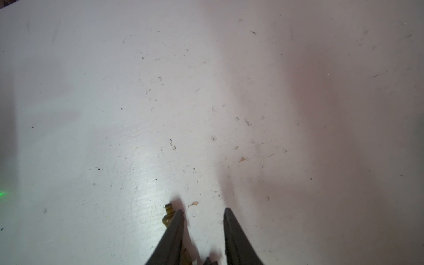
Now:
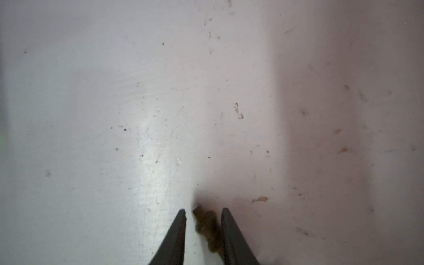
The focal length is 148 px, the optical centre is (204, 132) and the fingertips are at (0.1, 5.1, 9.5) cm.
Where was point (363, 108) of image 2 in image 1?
[249, 130]
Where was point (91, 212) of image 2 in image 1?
[76, 235]
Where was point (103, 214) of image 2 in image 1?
[85, 235]
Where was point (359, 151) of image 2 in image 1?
[252, 158]
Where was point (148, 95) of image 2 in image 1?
[113, 143]
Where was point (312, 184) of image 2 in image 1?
[226, 186]
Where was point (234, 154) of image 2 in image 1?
[172, 174]
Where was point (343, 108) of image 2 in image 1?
[237, 132]
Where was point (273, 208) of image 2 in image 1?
[203, 209]
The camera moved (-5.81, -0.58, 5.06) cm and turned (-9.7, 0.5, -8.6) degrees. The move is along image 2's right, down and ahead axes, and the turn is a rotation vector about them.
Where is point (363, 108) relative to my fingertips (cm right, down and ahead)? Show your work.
Same point in image 1: (249, 130)
Lens distortion: small
Without the rotation = (249, 130) rotated by (9.7, -0.5, 8.6) degrees = (250, 112)
Disparity in x = 250 - 363 = -113 px
Pixels from centre = 250 - 204 = 46 px
Depth = (focal length × move right - pixels from centre × move ahead) / disparity = (148 × (-5.81) - 46 × 5.06) / (-113) = (-859.88 - 232.76) / (-113) = -1092.64 / (-113) = 9.7 cm
Right of the camera ≈ 10.5 cm
Down from the camera ≈ -1.4 cm
Offset = (right, down, depth) - fingertips = (10.5, -1.4, 9.7) - (0.1, 5.1, 9.5) = (10.4, -6.5, 0.2) cm
Between the fingers? no
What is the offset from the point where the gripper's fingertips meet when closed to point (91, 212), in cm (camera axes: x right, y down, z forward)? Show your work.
Same point in image 1: (76, 235)
Lens distortion: small, but non-square pixels can throw off triangulation
Depth by eye ≈ 11.2 cm
Right of the camera ≈ -8.5 cm
Down from the camera ≈ 5.7 cm
Offset = (right, down, depth) - fingertips = (-8.5, 5.7, 11.2) - (0.1, 5.1, 9.5) = (-8.6, 0.6, 1.7) cm
Between the fingers? no
